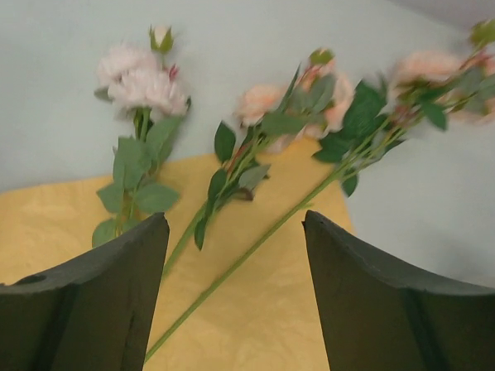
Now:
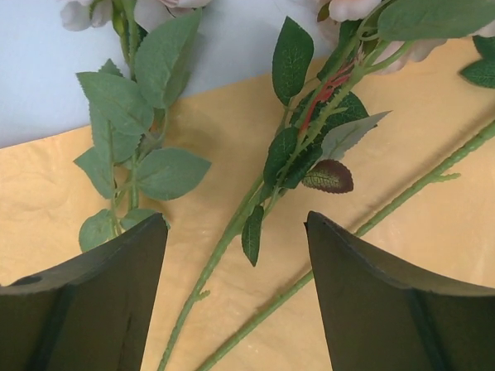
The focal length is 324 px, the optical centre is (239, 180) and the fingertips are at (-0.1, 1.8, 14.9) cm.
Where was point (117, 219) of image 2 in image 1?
[119, 224]
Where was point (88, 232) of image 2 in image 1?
[99, 233]
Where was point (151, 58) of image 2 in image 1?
[155, 134]
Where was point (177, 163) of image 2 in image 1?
[160, 193]
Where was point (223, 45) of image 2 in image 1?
[190, 137]
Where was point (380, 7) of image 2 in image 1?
[263, 121]
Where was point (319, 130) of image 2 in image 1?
[238, 174]
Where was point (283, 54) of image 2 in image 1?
[219, 137]
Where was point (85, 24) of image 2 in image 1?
[124, 118]
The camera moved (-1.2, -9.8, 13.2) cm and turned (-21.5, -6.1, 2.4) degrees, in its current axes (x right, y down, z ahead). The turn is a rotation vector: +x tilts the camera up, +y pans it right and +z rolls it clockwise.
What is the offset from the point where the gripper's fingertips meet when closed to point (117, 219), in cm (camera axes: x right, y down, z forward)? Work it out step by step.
Match in image 1: (119, 224)
Lens distortion: small
With the camera's turn undone = (119, 224) rotated by (21.5, 6.1, -2.4) degrees = (155, 105)
Shift in y = 105 − 219 = -114 px
Pixels from centre = 105 − 180 = -75 px
Depth = (focal length × move down − pixels from centre × move ahead) / shift = (324 × (-9.8) − (-75) × 13.2) / (-114) = (-3175.2 − (-990)) / (-114) = -2185.2 / (-114) = 19.2 cm
Right of the camera = (x − centre x) × depth / focal length = (117 − 239) × 19.2 / 324 = -7.2 cm
Down from the camera = (y − centre y) × depth / focal length = (219 − 180) × 19.2 / 324 = 2.3 cm
From the fingertips = (right, down, depth) − fingertips = (-7.2, 2.3, 19.2) − (-0.1, 1.8, 14.9) = (-7.1, 0.5, 4.3) cm
Between the fingers? no
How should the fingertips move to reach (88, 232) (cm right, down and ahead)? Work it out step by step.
Match in image 1: (99, 233)
Lens distortion: small
With the camera's turn undone = (99, 233) rotated by (21.5, 6.1, -2.4) degrees = (138, 115)
Shift in y = 115 − 232 = -117 px
Pixels from centre = 115 − 180 = -65 px
Depth = (focal length × move down − pixels from centre × move ahead) / shift = (324 × (-9.8) − (-65) × 13.2) / (-117) = (-3175.2 − (-858)) / (-117) = -2317.2 / (-117) = 19.8 cm
Right of the camera = (x − centre x) × depth / focal length = (88 − 239) × 19.8 / 324 = -9.2 cm
Down from the camera = (y − centre y) × depth / focal length = (232 − 180) × 19.8 / 324 = 3.2 cm
From the fingertips = (right, down, depth) − fingertips = (-9.2, 3.2, 19.8) − (-0.1, 1.8, 14.9) = (-9.1, 1.4, 4.9) cm
Between the fingers? no
